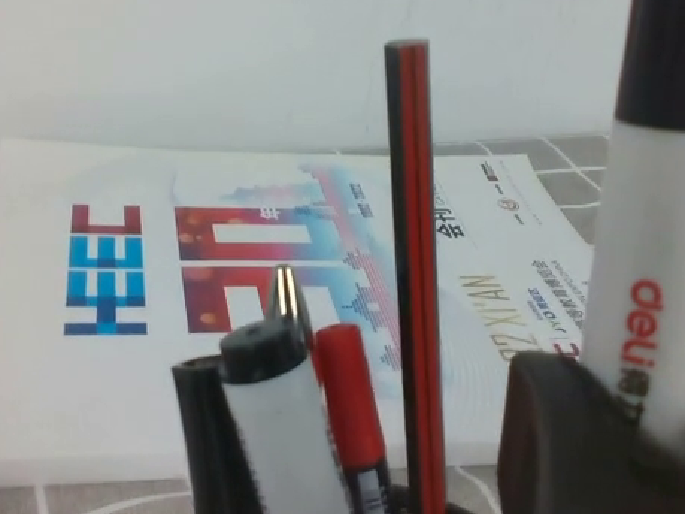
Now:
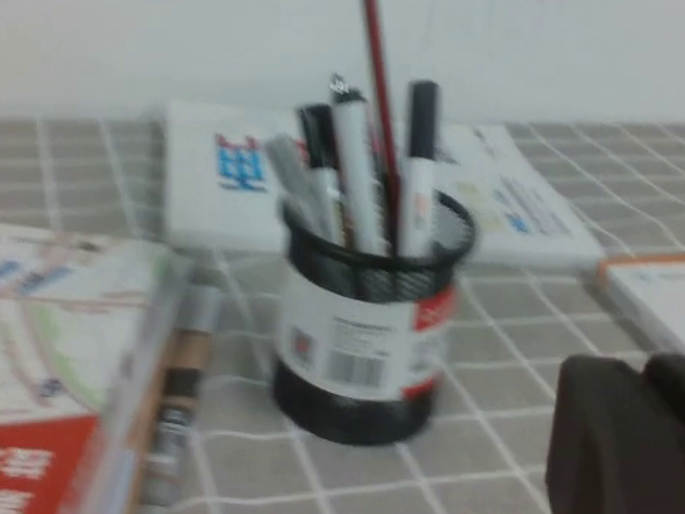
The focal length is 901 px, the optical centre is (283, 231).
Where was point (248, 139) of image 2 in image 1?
[129, 213]
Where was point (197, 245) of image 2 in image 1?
[5, 483]
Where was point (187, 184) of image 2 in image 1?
[3, 329]
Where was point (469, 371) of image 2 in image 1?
out of view
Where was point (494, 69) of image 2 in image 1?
[508, 70]
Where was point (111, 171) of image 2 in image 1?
out of view
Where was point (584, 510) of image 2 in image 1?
on the gripper
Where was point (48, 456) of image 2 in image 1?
out of view
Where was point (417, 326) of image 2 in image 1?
out of view
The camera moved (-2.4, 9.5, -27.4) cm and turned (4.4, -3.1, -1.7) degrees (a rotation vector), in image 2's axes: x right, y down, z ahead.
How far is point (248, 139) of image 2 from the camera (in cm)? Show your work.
Match in image 1: (129, 213)
Lens distortion: small
With the camera's turn undone = (129, 213) rotated by (-4.4, 3.1, 1.7) degrees = (178, 278)
Parallax in y = 278 − 139 = 139 px
Pixels from centre = 278 − 231 = 47 px
Depth = (focal length × move down − pixels from centre × move ahead) / parallax = (901 × 9.5 − 47 × (-27.4)) / 139 = (8559.5 − (-1287.8)) / 139 = 9847.3 / 139 = 70.8 cm
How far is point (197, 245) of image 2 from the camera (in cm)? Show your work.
Match in image 1: (5, 483)
Lens distortion: small
With the camera's turn undone = (5, 483) rotated by (-4.4, 3.1, 1.7) degrees = (43, 547)
Parallax in y = 547 − 245 = 302 px
Pixels from centre = 547 − 231 = 316 px
Depth = (focal length × move down − pixels from centre × move ahead) / parallax = (901 × 9.5 − 316 × (-27.4)) / 302 = (8559.5 − (-8658.4)) / 302 = 17217.9 / 302 = 57.0 cm
